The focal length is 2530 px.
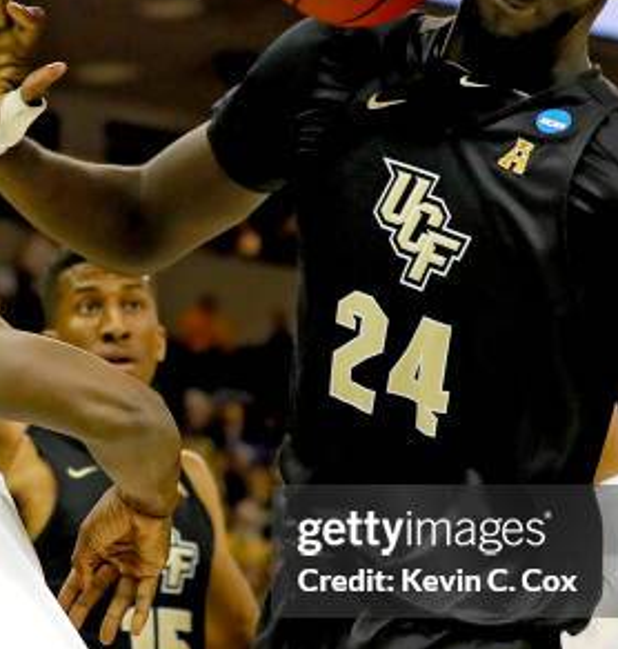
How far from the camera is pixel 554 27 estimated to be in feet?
11.5

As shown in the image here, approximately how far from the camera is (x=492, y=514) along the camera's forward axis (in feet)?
11.2

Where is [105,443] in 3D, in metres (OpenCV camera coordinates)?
(-0.26, 0.16, 3.30)

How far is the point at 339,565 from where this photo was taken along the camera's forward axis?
346 cm

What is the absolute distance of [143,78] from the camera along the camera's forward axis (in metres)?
20.8

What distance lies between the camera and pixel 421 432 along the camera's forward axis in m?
3.44

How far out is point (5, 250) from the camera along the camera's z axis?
64.2 ft

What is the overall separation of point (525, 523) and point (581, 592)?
6.3 inches

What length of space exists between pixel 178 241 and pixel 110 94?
683 inches

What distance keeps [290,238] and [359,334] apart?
17764 millimetres

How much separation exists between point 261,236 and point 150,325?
52.0ft

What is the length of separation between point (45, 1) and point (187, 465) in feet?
44.4

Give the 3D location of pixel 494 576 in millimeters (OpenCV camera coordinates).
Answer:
(252, 343, 3462)

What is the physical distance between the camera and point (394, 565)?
11.3ft

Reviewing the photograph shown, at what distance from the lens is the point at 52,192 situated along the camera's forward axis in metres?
3.80

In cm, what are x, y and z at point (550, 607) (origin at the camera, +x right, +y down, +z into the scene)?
(33, 39, 350)

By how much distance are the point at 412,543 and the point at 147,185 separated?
0.76 m

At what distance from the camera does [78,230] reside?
384 cm
